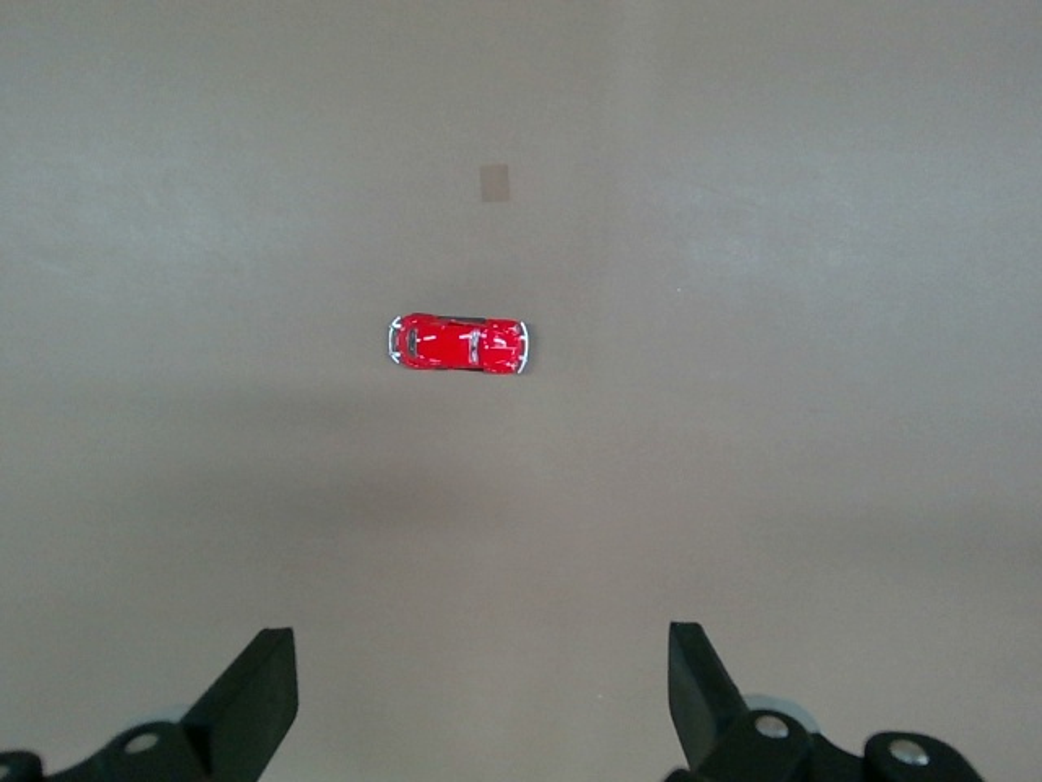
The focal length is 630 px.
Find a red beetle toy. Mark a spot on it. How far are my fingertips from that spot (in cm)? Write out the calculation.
Where the fingertips would meet: at (486, 636), depth ≈ 16.4 cm
Red beetle toy: at (459, 342), depth ≈ 51.7 cm
Forward = object depth − fingertip depth = 51.7 − 16.4 = 35.3 cm
Right of the fingertips ≈ -4.4 cm
Down from the fingertips ≈ -10.7 cm
Total distance = √(forward² + right² + down²) = √(35.3² + (-4.4)² + (-10.7)²) = 37.1 cm
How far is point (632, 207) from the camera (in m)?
0.52
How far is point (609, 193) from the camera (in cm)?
51.7
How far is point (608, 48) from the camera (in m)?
0.50
